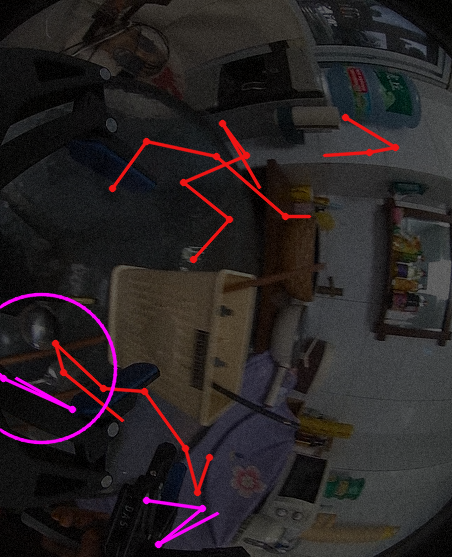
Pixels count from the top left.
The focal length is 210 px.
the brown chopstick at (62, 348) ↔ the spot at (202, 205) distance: 13.0 inches
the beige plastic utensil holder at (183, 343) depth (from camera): 6.9 inches
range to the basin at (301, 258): 30.0 inches
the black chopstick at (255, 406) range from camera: 8.1 inches
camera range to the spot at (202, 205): 15.3 inches
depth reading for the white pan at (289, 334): 30.6 inches
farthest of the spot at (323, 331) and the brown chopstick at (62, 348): The spot at (323, 331)
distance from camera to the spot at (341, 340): 41.5 inches
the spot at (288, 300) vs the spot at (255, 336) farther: The spot at (288, 300)
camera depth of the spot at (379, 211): 35.7 inches
